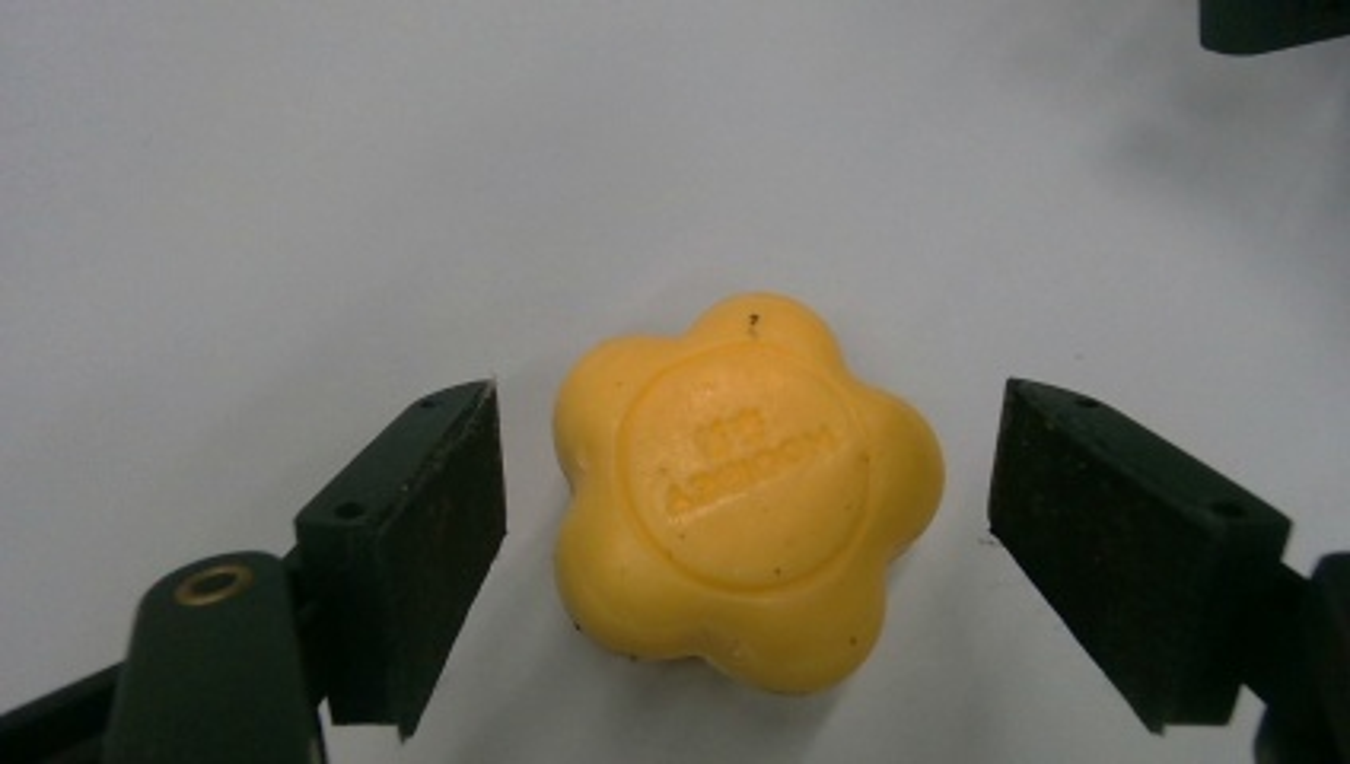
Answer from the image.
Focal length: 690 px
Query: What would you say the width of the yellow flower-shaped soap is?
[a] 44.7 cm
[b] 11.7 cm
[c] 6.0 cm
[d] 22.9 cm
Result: [c] 6.0 cm
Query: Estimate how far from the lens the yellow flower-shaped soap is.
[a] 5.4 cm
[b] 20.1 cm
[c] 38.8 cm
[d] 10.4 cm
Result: [d] 10.4 cm
